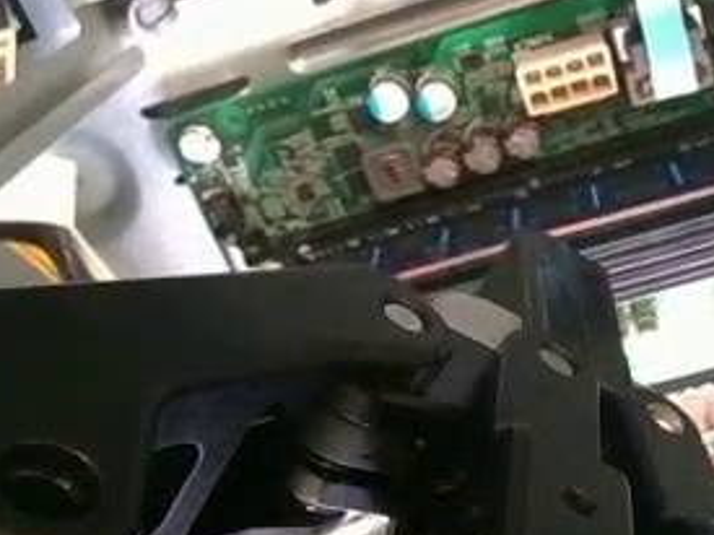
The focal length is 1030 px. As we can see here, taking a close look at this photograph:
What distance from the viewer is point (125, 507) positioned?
73 mm

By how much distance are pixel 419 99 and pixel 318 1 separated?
0.033m

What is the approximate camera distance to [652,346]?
23.5 cm

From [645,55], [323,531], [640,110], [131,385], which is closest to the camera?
[131,385]

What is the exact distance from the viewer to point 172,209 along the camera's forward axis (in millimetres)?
244

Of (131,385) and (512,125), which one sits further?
(512,125)

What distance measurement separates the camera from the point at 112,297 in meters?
0.095

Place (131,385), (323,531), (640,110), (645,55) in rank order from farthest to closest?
(640,110)
(645,55)
(323,531)
(131,385)

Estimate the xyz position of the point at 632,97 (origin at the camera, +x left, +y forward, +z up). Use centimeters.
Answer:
(-5.5, 20.1, 3.4)

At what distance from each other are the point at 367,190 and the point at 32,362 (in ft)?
0.481

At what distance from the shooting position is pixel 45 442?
7.5 cm

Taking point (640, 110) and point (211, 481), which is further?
point (640, 110)

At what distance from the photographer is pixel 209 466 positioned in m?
0.099

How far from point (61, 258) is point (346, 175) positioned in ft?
0.223

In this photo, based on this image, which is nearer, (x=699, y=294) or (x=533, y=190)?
(x=533, y=190)

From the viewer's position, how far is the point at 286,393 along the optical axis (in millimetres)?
100

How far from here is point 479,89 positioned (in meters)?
0.212

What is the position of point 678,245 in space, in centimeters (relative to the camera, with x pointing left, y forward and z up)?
(-7.0, 21.6, 0.5)

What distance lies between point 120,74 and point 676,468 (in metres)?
0.137

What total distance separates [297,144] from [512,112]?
4.6 centimetres

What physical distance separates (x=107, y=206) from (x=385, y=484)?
0.154m

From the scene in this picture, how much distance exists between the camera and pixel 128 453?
7.7cm

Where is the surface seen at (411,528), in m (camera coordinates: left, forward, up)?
(-0.006, 0.107, -0.028)
